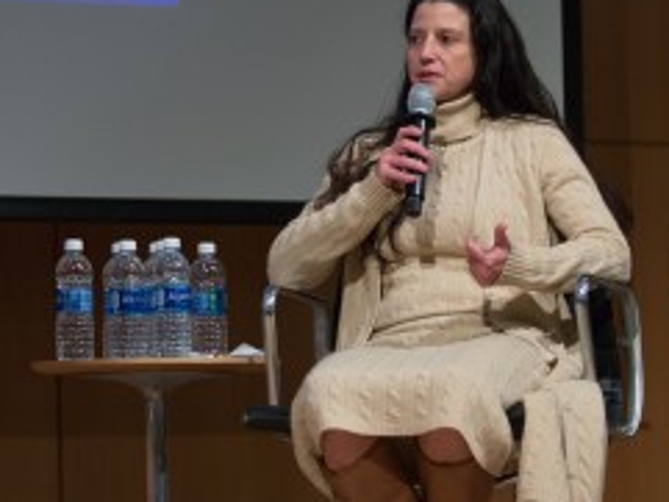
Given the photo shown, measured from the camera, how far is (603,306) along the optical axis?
4.20 meters

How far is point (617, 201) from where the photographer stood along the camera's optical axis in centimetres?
424

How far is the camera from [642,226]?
19.2ft

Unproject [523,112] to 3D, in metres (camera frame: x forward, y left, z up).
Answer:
(4.15, -0.34, 0.25)

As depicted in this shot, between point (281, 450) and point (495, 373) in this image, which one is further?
point (281, 450)

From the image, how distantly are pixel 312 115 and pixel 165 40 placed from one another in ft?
1.20

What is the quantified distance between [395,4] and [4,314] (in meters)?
1.15

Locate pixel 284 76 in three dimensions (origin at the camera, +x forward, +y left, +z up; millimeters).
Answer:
(5199, 111, 389)

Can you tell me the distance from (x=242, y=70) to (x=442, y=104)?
1.13 m

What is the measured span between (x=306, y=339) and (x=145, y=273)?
1264 mm

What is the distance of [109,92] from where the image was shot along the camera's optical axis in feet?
16.6

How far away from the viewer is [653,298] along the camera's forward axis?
5.84m

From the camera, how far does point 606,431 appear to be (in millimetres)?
3882

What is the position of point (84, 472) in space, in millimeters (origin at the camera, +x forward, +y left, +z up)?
(5435, 581, -516)

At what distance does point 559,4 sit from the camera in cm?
541

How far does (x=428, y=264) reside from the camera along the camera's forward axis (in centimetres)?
404

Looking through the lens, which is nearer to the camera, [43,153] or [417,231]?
[417,231]

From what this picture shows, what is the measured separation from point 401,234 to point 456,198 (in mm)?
115

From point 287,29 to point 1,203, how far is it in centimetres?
77

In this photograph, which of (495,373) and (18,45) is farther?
(18,45)

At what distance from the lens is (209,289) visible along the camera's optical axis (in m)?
4.64
